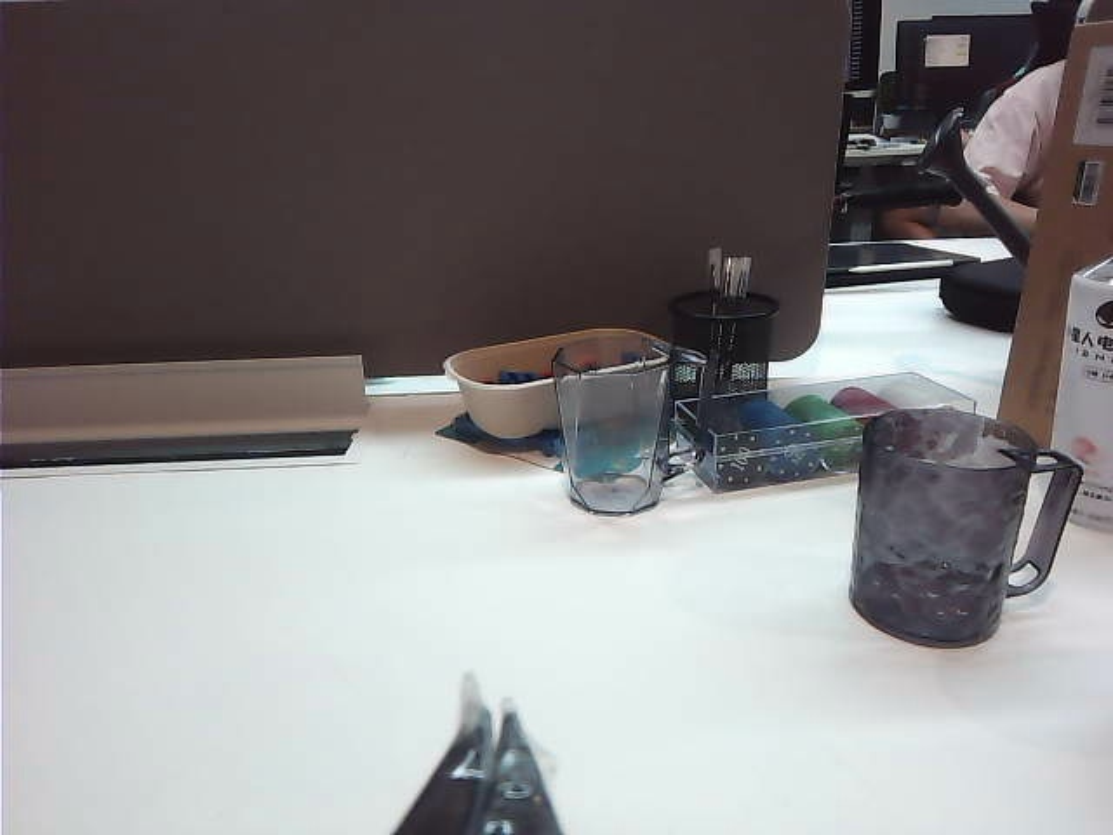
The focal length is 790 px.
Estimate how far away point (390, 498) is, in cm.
55.4
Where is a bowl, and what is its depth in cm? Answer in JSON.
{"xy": [524, 385], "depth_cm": 58.3}
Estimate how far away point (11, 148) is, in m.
0.642
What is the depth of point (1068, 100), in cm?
51.2
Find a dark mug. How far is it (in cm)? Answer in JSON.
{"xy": [938, 524], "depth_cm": 36.9}
